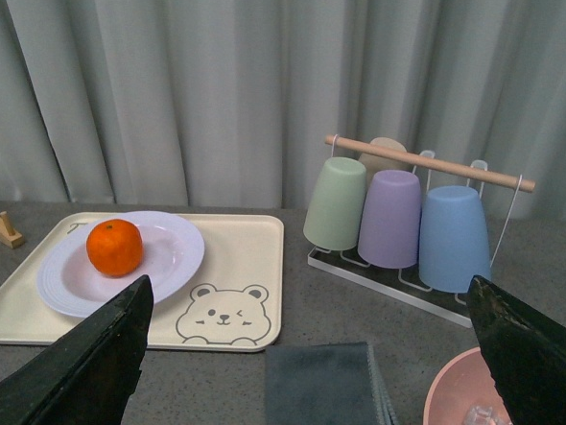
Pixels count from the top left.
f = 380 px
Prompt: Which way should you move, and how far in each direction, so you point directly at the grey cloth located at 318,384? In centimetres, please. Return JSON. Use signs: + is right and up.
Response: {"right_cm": 4.0, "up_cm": -28.9}

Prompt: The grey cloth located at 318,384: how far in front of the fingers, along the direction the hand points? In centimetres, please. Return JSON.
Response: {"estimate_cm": 16.6}

